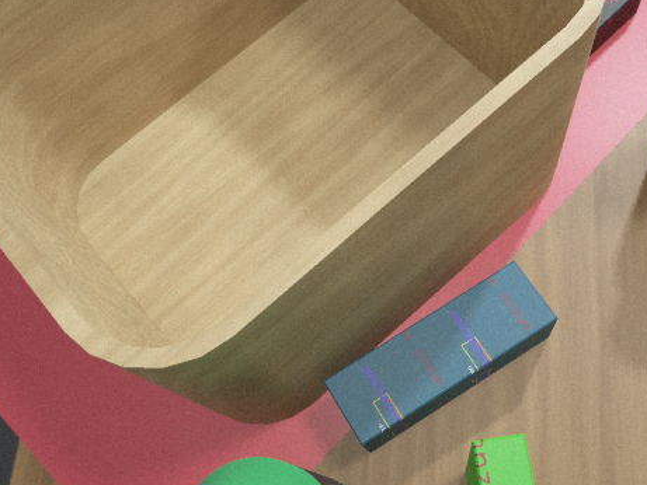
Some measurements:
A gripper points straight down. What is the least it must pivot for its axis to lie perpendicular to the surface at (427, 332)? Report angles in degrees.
0
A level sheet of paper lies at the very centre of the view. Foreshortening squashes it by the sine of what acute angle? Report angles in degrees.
65
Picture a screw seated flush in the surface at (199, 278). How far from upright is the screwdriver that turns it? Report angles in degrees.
0
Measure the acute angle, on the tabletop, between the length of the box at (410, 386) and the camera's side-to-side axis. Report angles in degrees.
30
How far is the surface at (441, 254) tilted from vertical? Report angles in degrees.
0
